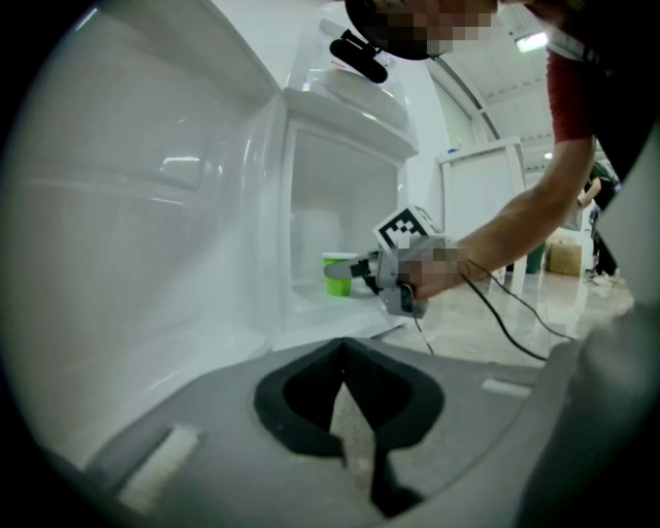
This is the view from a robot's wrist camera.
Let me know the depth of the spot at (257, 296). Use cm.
16 cm

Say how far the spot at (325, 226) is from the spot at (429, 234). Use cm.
28 cm

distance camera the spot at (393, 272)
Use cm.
21 cm

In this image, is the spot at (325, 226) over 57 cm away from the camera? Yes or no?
no

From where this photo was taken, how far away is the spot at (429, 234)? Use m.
0.18 m

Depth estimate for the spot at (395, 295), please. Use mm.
225 mm

